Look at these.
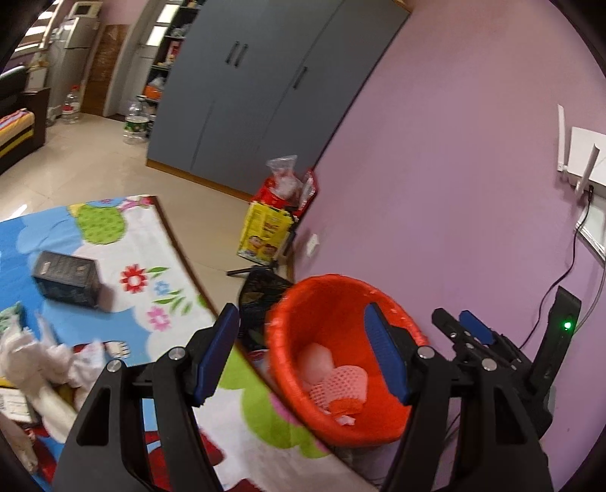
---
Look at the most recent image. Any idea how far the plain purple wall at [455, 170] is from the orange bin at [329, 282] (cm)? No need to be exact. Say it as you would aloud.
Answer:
forty centimetres
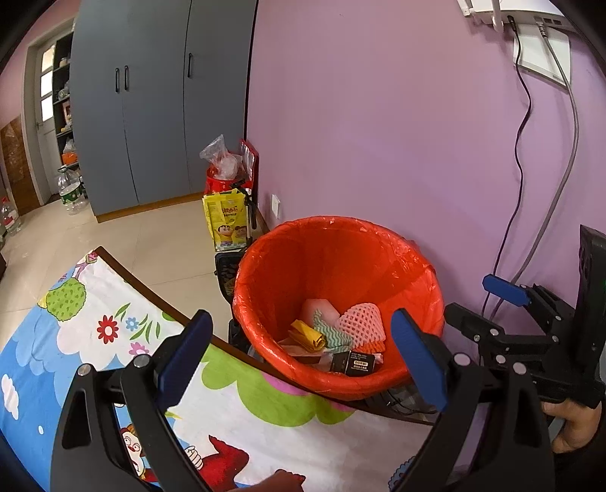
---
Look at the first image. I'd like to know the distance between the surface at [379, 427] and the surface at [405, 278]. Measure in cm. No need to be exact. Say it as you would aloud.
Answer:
thirty-three centimetres
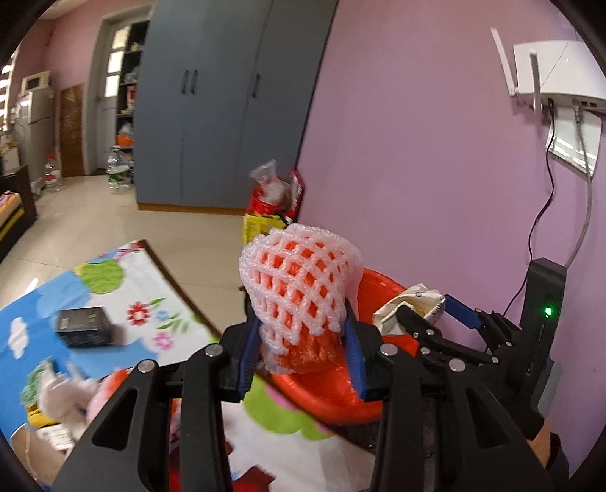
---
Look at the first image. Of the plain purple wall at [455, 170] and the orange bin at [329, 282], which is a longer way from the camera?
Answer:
the plain purple wall
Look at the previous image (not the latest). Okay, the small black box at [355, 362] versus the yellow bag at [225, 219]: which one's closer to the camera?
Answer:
the small black box
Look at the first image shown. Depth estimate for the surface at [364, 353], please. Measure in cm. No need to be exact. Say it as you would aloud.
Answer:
forty-one centimetres
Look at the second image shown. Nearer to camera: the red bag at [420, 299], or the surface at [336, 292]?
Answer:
the red bag at [420, 299]
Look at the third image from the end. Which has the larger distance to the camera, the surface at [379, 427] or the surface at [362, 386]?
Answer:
the surface at [362, 386]
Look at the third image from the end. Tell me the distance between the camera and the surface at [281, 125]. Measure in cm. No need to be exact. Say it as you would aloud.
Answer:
one hundred thirty-five centimetres
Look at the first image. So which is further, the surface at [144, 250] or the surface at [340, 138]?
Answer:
the surface at [340, 138]
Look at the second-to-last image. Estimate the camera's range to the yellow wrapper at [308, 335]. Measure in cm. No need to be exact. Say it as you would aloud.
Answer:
thirty-three centimetres
